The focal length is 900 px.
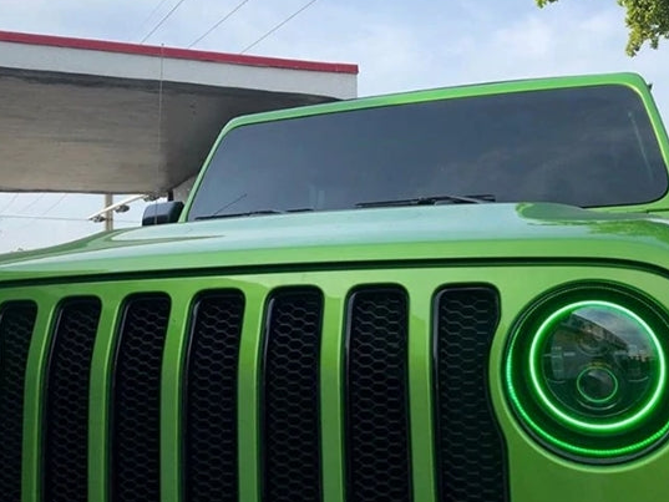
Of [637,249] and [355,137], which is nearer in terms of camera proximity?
[637,249]

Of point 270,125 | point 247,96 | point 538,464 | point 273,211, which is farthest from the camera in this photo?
point 247,96

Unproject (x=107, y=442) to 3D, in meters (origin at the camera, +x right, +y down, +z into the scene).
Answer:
(-0.43, 0.36, 1.70)

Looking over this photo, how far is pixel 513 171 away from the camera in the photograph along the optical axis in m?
3.15

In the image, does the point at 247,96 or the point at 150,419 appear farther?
the point at 247,96

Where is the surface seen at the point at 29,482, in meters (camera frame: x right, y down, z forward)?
(-0.59, 0.45, 1.74)

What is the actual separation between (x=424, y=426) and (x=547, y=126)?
80.1 inches

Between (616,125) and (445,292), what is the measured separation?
1.99 m

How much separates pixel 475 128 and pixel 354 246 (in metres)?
1.83

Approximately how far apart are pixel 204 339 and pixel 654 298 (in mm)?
787

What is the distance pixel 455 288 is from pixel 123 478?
28.8 inches

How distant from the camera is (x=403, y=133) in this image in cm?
342

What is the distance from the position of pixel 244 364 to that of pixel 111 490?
38 centimetres

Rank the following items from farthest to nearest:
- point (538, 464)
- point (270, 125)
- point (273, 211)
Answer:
point (270, 125), point (273, 211), point (538, 464)

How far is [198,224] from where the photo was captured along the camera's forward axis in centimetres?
232

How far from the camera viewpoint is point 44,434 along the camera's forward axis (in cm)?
175

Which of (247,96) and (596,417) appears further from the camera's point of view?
(247,96)

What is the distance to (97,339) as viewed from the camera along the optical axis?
172cm

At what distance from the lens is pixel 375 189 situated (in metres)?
3.23

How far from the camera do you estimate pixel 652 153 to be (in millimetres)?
3196

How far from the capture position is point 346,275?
159 centimetres

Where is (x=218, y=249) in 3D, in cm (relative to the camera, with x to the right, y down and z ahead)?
(-22, 0, 172)

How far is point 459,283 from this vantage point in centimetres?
156
